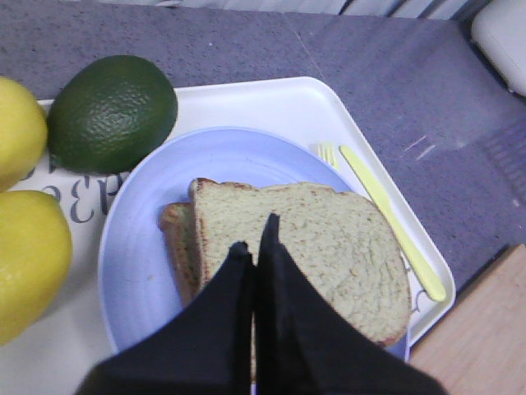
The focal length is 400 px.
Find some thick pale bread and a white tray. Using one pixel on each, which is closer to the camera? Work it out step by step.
Thick pale bread: pixel (342, 243), depth ~ 26.2 cm
White tray: pixel (298, 109), depth ~ 42.1 cm
Depths: 26.2 < 42.1
Closer to the camera: thick pale bread
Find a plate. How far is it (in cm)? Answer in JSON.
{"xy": [140, 298], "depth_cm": 25.0}
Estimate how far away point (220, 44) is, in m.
0.419
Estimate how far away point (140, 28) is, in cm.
37.5
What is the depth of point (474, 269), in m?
0.439
